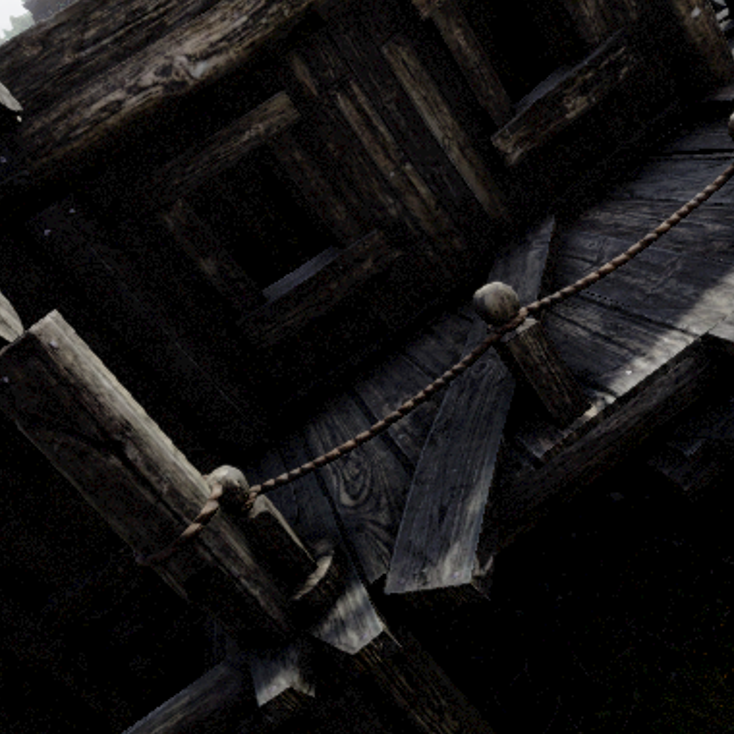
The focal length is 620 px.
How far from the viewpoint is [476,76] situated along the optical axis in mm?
4827

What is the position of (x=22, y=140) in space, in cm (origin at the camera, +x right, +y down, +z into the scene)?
(-222, -143, 429)

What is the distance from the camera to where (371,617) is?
2.70m

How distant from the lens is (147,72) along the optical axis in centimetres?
432

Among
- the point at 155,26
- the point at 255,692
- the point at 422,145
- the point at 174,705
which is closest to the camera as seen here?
the point at 255,692

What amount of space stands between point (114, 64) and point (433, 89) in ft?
7.21

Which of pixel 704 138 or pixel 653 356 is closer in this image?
pixel 653 356

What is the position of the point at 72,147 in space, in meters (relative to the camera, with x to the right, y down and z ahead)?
(-1.92, -1.40, 4.32)

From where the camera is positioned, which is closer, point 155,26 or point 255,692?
point 255,692

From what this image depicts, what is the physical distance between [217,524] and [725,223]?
11.2 feet

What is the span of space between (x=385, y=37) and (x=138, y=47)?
168 cm

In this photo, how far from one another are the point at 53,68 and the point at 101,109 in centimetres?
36

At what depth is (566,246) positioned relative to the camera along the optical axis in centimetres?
467

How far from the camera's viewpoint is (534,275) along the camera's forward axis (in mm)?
4380

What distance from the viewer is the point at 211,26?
14.3 ft

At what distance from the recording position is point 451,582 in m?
2.58

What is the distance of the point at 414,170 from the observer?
4.94 metres

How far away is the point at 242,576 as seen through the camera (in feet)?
9.11

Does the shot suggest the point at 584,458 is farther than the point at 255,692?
Yes

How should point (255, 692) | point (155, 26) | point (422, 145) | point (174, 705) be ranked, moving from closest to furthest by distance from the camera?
point (255, 692) → point (174, 705) → point (155, 26) → point (422, 145)

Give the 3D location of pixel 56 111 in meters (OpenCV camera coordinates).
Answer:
(-2.00, -1.62, 4.31)

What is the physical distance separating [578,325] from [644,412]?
872 millimetres

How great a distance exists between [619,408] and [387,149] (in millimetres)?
2810
